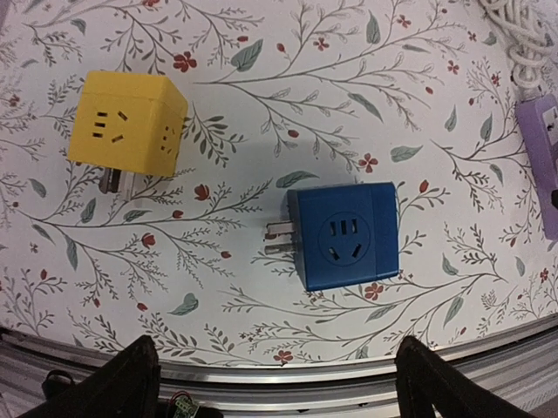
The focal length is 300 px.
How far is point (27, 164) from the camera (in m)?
0.20
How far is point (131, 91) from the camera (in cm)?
15.1
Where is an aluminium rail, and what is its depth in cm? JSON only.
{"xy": [288, 370], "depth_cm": 22.9}
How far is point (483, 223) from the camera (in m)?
0.23
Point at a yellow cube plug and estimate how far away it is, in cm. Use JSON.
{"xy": [129, 124], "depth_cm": 15.2}
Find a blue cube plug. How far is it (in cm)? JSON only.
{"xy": [343, 235], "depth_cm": 16.3}
